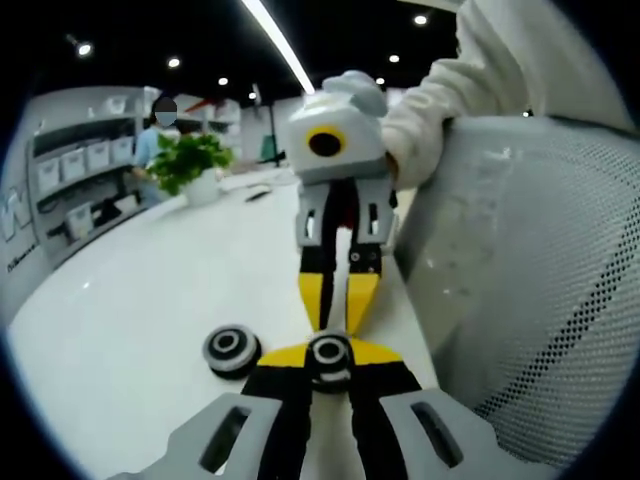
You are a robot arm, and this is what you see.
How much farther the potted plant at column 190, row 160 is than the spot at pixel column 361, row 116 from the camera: 0.47 meters.
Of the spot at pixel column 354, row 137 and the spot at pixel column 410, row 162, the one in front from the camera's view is the spot at pixel column 354, row 137.
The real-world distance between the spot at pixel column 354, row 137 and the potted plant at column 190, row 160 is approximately 0.71 meters.
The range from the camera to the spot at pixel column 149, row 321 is 0.16 meters.
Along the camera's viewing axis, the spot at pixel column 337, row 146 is 0.14 meters out.
